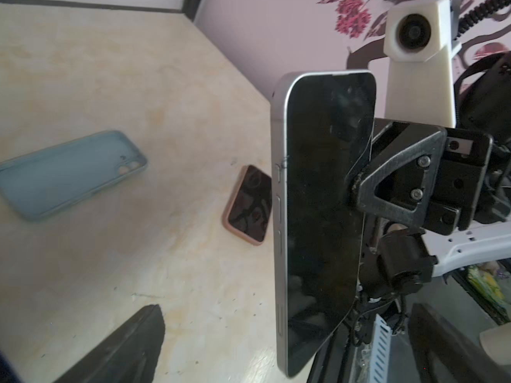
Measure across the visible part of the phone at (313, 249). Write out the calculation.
True size ≈ 13.9 cm
Endpoints: (306, 363), (325, 71)
Apparent size = sqrt((325 - 306)^2 + (363 - 71)^2) = 293 px
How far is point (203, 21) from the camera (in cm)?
78.9
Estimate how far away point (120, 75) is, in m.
0.46
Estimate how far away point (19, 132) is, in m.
0.32
